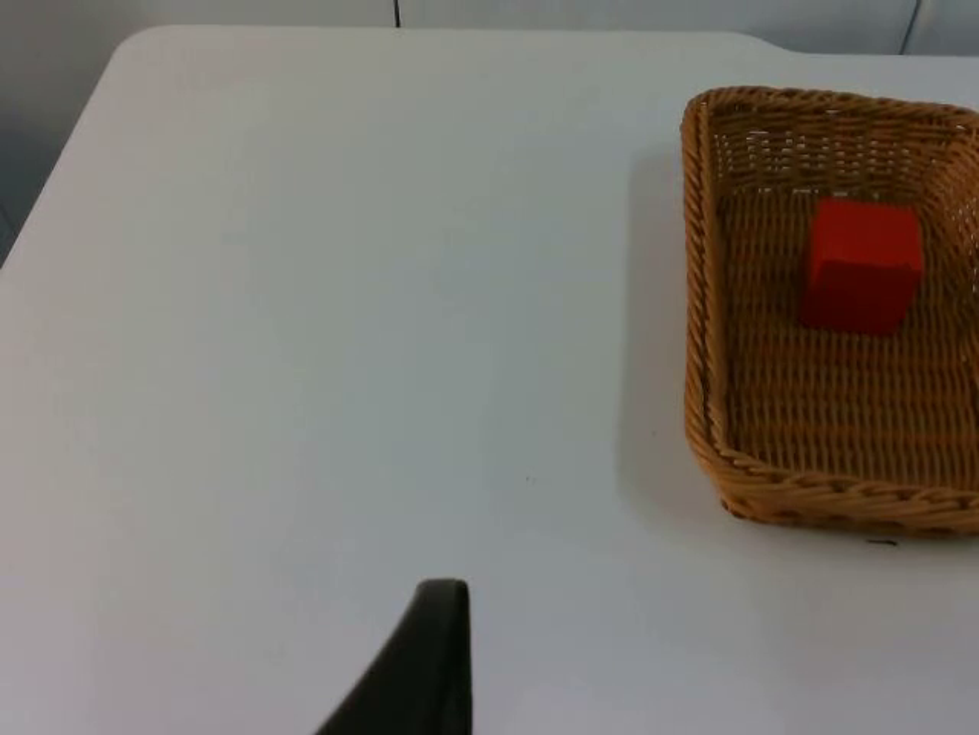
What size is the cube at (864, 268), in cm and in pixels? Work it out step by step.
Real size ≈ 6.8 cm
Edge pixels: (856, 332), (873, 203)
Size in the image = √((873 − 856)² + (332 − 203)²) = 130 px
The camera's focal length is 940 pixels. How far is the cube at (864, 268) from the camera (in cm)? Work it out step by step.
Distance from the camera = focal length × real size / size in the image = 940 × 6.8 / 130 = 49.2 cm
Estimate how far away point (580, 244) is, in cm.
58.4
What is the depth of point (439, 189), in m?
0.618
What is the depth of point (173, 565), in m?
0.439
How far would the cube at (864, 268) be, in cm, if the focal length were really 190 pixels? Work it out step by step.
Distance from the camera = focal length × real size / size in the image = 190 × 6.8 / 130 = 9.9 cm
